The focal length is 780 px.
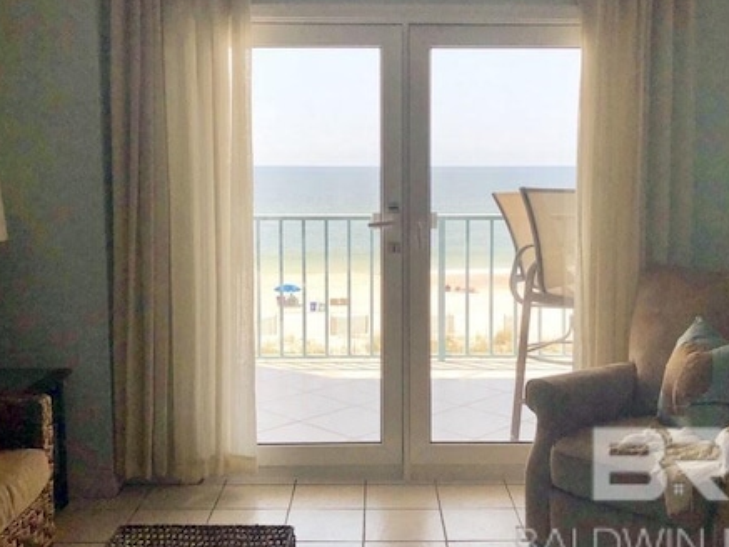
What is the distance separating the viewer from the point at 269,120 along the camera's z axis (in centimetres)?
339

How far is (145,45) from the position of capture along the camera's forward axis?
10.5ft

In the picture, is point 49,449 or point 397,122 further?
point 397,122

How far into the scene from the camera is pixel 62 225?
3264 millimetres

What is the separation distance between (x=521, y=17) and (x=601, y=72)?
42 centimetres

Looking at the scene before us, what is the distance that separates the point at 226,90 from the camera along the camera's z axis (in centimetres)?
321

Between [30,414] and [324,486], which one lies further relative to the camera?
[324,486]

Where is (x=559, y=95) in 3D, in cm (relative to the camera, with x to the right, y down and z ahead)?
(85, -77, 333)

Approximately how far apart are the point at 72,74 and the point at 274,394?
1.63m

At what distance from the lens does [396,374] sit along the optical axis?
137 inches

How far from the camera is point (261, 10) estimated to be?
10.7ft

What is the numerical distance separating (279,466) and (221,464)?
28 cm

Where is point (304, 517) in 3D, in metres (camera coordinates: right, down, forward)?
(-0.24, 0.97, 3.14)

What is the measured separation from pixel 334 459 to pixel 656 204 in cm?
179

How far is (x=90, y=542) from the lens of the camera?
9.77 ft

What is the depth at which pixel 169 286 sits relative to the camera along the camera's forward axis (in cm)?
329

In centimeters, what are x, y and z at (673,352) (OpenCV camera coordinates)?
(112, 29, 281)

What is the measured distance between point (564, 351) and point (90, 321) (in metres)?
2.05

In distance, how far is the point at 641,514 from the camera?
7.99ft

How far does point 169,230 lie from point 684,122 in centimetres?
220

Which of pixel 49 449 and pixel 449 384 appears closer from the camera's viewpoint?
pixel 49 449
